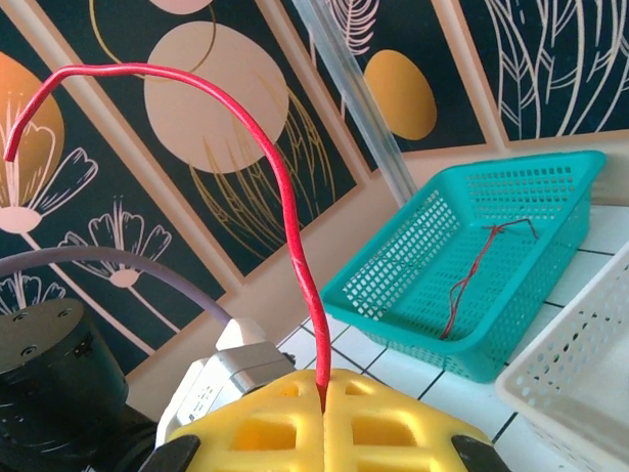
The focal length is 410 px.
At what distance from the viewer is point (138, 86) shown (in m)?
0.644

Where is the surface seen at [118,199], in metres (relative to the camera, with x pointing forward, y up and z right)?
(0.647, 0.059, -0.315)

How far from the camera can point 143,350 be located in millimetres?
687

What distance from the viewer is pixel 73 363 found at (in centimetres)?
19.3

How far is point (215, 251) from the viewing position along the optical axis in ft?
2.402

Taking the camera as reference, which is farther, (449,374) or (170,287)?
(170,287)

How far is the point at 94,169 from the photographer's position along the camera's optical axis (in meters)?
0.627

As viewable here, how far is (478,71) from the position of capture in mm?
601

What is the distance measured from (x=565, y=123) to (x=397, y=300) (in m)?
0.341

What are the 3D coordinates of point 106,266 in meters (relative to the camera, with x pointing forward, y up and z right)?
(0.649, -0.050, -0.335)

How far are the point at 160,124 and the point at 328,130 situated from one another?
1.056 ft

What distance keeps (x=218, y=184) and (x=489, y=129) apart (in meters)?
0.467

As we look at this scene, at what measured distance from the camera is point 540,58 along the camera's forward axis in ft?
1.710

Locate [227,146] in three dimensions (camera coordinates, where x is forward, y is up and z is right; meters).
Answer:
(0.725, 0.159, -0.155)

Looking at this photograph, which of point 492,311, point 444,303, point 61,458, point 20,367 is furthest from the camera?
point 444,303

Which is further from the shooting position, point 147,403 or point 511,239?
point 147,403

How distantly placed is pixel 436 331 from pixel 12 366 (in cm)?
47.5

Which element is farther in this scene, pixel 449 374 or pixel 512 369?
pixel 449 374

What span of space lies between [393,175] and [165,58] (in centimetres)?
49.7

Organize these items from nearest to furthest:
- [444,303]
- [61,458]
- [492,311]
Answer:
[61,458] → [492,311] → [444,303]

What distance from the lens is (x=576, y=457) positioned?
1.035ft

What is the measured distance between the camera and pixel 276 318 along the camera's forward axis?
79.6 centimetres

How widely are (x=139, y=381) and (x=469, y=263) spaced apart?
1.915 ft
